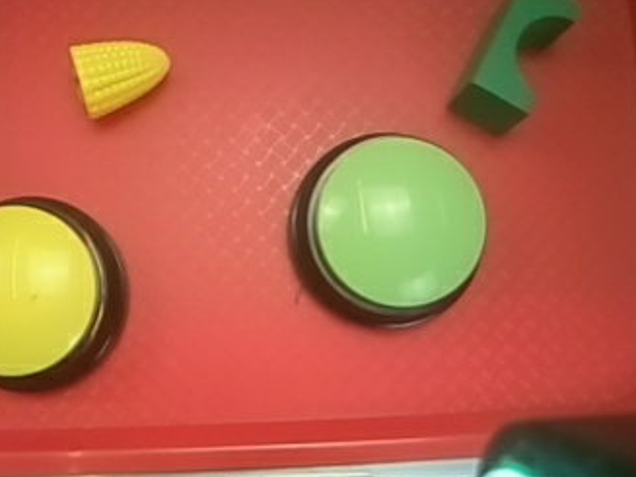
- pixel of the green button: (391, 228)
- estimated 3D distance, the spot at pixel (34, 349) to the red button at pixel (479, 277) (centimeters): not visible
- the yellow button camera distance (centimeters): 25.3
